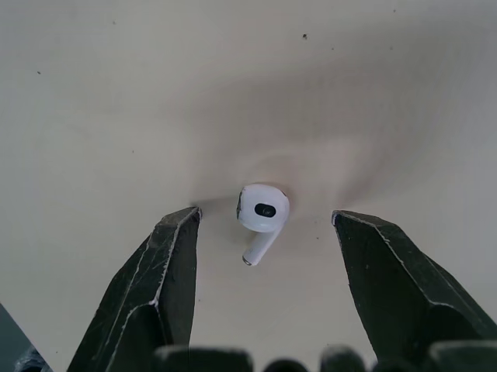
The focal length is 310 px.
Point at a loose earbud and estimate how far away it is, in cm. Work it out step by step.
Position in the image: (263, 208)
Edge pixels: (243, 224), (284, 224)
Apparent span = 284 − 243 = 41 px
True span ≈ 1.4 cm
Distance = focal length × true span / apparent span = 310 × 1.4 / 41 = 10.6 cm
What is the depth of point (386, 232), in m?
0.076
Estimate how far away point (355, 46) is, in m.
0.084
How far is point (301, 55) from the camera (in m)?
0.085
